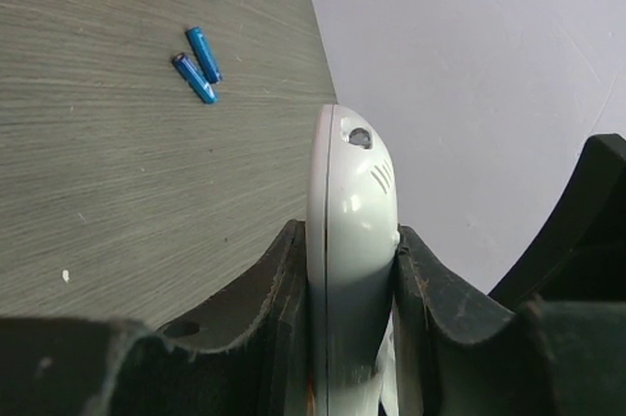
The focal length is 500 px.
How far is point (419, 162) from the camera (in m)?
0.73
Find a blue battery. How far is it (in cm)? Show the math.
Position in the image: (197, 38)
Edges: (192, 28), (215, 81)
Size in pixels = √((215 − 192)² + (81 − 28)²) = 58 px
Real size ≈ 4.2 cm
Distance from the camera = focal length × real size ÷ size in pixels = 500 × 4.2 ÷ 58 = 36.2 cm
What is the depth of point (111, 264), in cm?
24.9
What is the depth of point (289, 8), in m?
0.60
